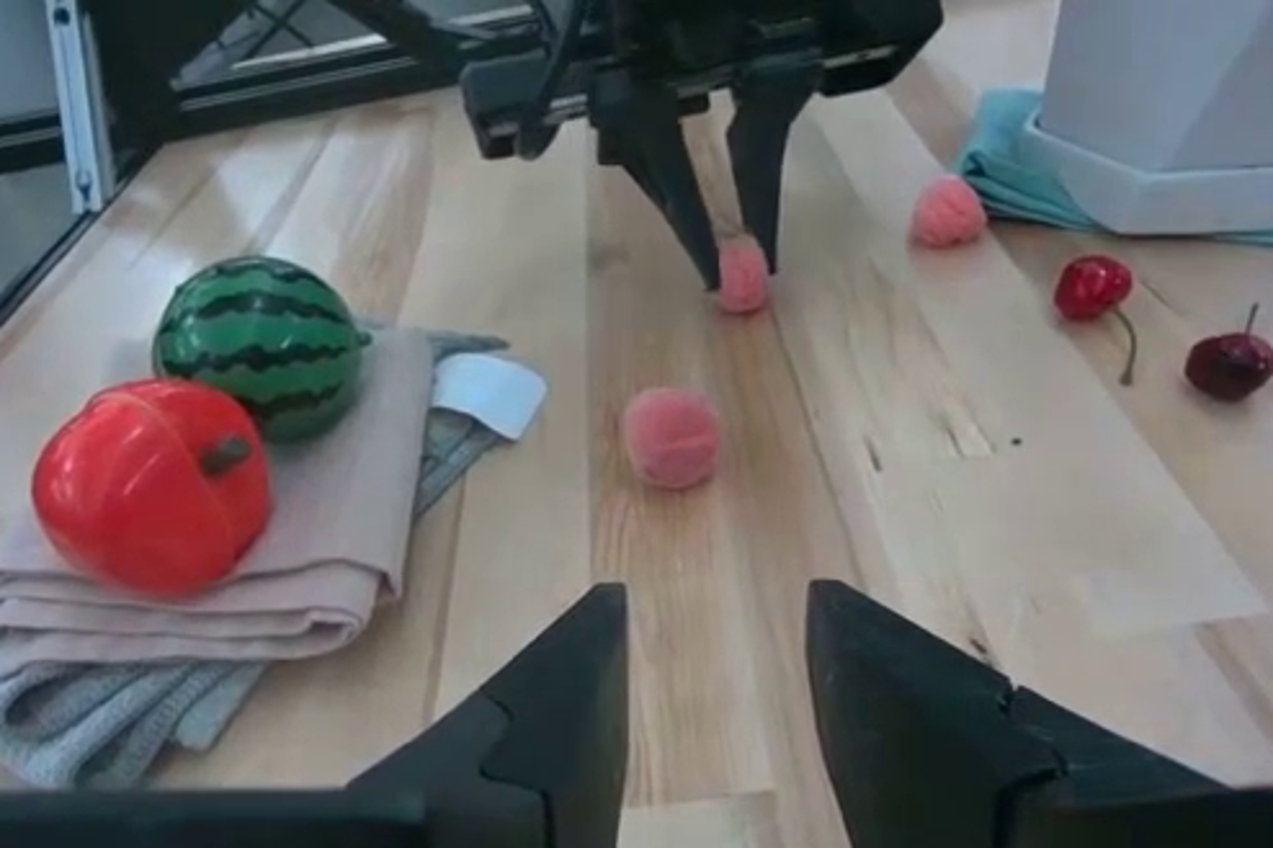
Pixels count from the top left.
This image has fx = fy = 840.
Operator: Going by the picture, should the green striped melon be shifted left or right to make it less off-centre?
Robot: right
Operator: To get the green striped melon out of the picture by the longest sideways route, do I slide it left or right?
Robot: right
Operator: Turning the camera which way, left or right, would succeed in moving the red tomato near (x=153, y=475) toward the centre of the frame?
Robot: left
